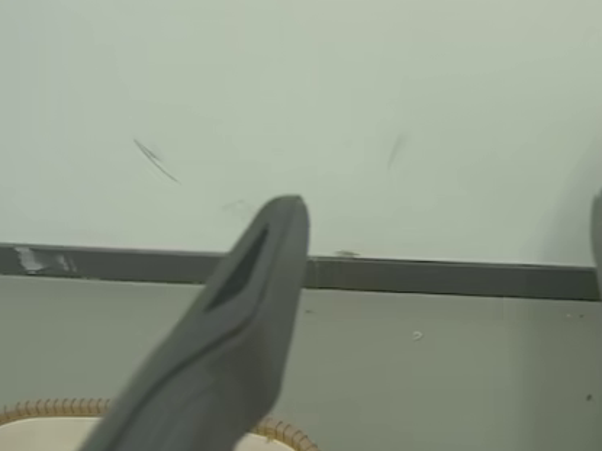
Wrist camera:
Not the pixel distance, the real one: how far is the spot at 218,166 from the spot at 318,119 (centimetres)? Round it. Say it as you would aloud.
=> Twelve centimetres.
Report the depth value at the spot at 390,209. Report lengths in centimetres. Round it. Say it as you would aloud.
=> Sixty-nine centimetres.
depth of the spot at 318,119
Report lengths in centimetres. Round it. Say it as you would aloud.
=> Sixty-five centimetres.
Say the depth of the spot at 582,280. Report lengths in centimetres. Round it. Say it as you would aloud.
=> Sixty-eight centimetres.
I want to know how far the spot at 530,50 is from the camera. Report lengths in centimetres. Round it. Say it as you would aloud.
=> Fifty-five centimetres.
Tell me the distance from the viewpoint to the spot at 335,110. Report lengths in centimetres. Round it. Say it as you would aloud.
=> Sixty-four centimetres.
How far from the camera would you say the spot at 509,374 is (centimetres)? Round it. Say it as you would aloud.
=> Sixty-six centimetres.
